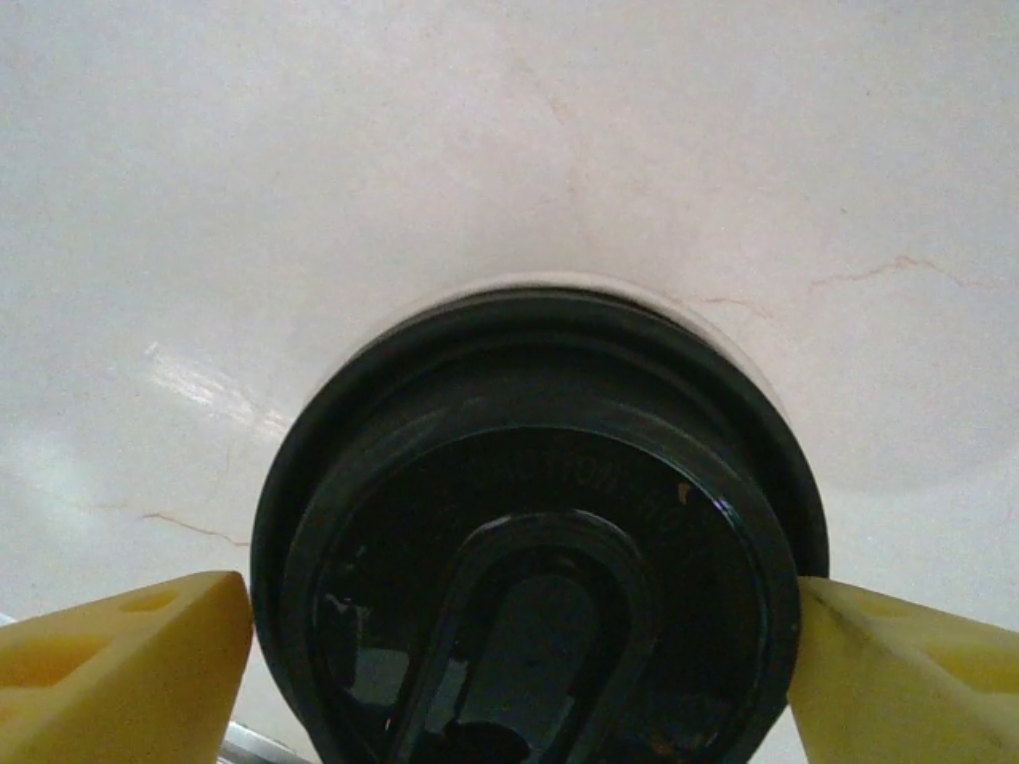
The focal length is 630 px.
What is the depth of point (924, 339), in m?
0.201
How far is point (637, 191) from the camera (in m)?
0.196
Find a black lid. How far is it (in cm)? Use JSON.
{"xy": [542, 479], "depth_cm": 8.0}
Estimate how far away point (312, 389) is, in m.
0.212
